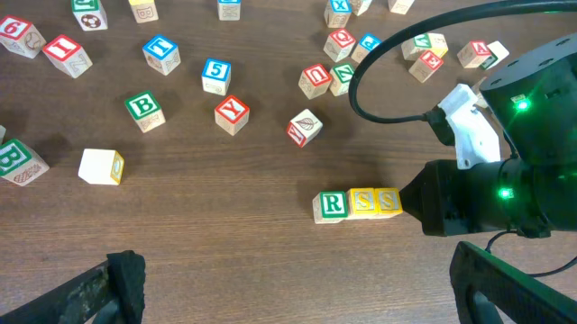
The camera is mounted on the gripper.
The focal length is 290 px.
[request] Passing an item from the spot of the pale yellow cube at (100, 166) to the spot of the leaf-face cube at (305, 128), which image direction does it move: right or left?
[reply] Right.
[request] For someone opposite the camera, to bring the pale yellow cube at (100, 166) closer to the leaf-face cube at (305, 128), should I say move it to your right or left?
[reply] Left.
